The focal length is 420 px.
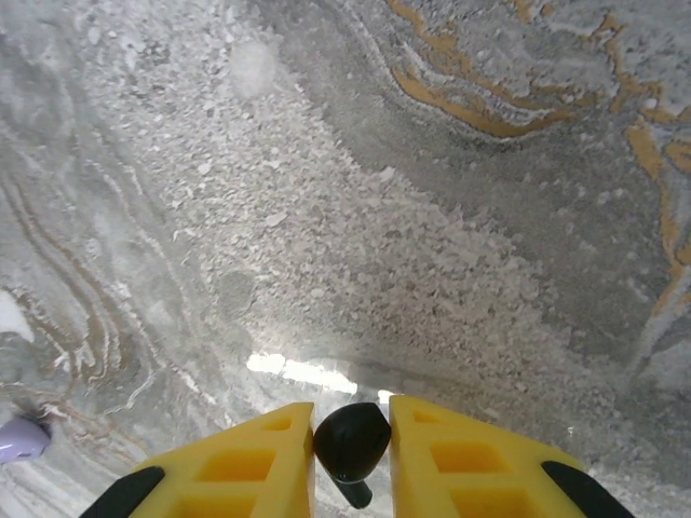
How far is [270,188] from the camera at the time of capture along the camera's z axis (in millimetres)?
101

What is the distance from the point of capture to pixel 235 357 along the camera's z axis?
4.58 inches

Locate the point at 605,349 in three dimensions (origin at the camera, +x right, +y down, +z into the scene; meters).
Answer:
(0.052, 0.018, 0.084)

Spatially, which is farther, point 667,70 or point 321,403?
point 321,403

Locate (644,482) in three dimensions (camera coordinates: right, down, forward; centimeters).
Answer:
(6.2, 4.7, 8.7)

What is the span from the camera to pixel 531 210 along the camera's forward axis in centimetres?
8.3

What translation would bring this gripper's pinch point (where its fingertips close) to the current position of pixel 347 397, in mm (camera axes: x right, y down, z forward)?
(-1, 0, 14)

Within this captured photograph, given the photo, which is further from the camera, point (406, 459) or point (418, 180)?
point (418, 180)

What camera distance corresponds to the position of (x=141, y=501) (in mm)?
56

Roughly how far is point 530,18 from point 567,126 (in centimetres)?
2.0

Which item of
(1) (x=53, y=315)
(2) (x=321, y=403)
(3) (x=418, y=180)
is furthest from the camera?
(1) (x=53, y=315)

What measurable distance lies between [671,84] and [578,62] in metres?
0.01

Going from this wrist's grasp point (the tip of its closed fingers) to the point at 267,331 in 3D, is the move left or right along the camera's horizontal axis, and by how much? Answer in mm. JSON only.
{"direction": "left", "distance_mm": 22}

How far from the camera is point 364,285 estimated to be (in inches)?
3.87

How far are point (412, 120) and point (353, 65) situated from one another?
17 mm

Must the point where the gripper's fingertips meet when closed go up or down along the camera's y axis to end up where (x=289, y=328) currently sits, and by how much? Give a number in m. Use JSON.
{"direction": "up", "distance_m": 0.018}

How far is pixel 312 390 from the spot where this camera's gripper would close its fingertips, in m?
0.02

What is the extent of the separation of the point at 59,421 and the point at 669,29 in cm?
20.2

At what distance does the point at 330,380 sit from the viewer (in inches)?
4.23

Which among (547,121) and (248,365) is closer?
(547,121)

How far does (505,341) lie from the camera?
0.09m

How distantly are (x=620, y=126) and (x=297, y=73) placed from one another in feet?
0.21

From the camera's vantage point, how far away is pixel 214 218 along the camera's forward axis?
0.355 ft

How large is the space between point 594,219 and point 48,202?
0.481 ft

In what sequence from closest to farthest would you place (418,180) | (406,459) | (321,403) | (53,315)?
(406,459) < (418,180) < (321,403) < (53,315)

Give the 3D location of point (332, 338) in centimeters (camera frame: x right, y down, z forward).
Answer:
(-0.4, 1.9, 10.4)

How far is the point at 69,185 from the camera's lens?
0.12 meters
